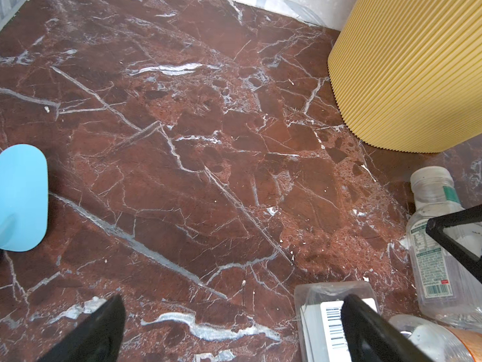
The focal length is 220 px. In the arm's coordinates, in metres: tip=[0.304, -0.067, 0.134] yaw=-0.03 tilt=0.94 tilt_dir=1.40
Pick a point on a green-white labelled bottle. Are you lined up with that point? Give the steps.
Green-white labelled bottle: pixel (433, 260)
Where the gripper would land if it went straight down: (206, 305)
Offset right in the image ~ 0.226 m
Offset up in the image ~ 0.037 m
Image right, in the arm's axes = (cos(yaw), sin(yaw)) = (cos(-0.03), sin(-0.03)) = (1.000, -0.030)
Image up, in the arm's axes = (-sin(yaw), cos(yaw)) = (0.030, 1.000)
Move = offset right * image right + offset up * image up = 0.226 * (1.000, -0.030) + 0.037 * (0.030, 1.000) = (0.227, 0.030) m
Goal = tip + move = (0.304, -0.067) + (0.227, 0.030) = (0.531, -0.037) m
Length of the move = sqrt(0.227**2 + 0.030**2) = 0.229 m
Lined up (within 0.02 m)? 0.229 >= 0.02, so no
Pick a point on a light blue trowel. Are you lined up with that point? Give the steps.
Light blue trowel: pixel (6, 198)
Where the gripper would land if it went straight down: (206, 305)
Offset right in the image ~ -0.186 m
Offset up in the image ~ 0.082 m
Image right, in the arm's axes = (cos(yaw), sin(yaw)) = (cos(-0.03), sin(-0.03)) = (1.000, -0.030)
Image up, in the arm's axes = (-sin(yaw), cos(yaw)) = (0.030, 1.000)
Move = offset right * image right + offset up * image up = -0.186 * (1.000, -0.030) + 0.082 * (0.030, 1.000) = (-0.184, 0.088) m
Goal = tip + move = (0.304, -0.067) + (-0.184, 0.088) = (0.120, 0.021) m
Length of the move = sqrt((-0.184)**2 + 0.088**2) = 0.204 m
Lined up (within 0.02 m)? 0.204 >= 0.02, so no
